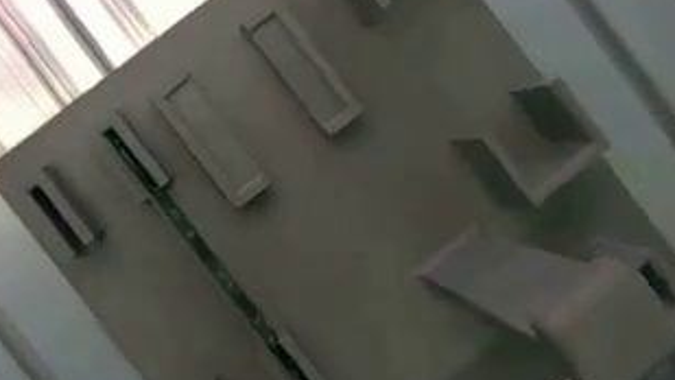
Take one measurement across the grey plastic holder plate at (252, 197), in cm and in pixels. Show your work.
True size: about 20.4 cm
Edges: (146, 377), (538, 77)
Size in pixels = sqrt((538 - 146)^2 + (377 - 77)^2) = 494 px
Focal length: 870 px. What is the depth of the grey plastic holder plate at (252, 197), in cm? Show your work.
Depth = focal length * true size / size in pixels = 870 * 20.4 / 494 = 35.9 cm
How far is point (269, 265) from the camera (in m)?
0.355
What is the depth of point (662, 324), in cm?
22.2
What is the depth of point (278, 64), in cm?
34.9
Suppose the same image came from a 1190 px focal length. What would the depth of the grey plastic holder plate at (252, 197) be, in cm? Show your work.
Depth = focal length * true size / size in pixels = 1190 * 20.4 / 494 = 49.1 cm
